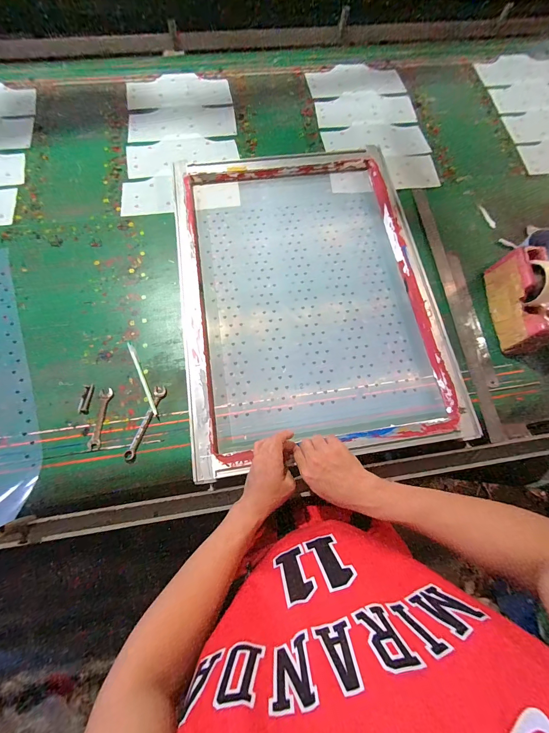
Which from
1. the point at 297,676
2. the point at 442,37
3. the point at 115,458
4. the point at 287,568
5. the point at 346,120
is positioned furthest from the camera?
the point at 442,37

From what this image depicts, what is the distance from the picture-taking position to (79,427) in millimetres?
568

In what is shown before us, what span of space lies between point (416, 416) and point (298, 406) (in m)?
0.225

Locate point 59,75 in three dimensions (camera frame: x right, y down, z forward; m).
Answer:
(-0.593, -0.799, 0.831)

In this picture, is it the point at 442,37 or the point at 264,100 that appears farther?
the point at 442,37

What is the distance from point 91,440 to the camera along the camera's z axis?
55.6cm

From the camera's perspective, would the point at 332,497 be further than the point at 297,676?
Yes

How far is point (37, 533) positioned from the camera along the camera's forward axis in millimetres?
501

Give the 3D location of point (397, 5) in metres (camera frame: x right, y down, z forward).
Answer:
(0.357, -1.045, 0.874)

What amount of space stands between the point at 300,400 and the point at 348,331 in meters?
0.186

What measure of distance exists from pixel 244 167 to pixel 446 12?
823 millimetres

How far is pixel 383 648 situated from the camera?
9.53 inches

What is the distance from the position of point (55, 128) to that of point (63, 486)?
86.7 cm

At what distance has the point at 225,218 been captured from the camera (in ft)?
2.376

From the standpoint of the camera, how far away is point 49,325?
0.620 m

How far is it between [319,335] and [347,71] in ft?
2.772

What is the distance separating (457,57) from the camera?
92.1 centimetres

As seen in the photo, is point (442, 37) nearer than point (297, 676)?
No

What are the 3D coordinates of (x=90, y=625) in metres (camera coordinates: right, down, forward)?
(-0.750, 1.052, 1.227)

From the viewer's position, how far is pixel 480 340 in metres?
0.641

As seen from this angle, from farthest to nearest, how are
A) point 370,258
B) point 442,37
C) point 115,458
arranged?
point 442,37
point 370,258
point 115,458

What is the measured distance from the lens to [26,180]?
72.7cm

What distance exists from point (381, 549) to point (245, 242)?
2.117 feet
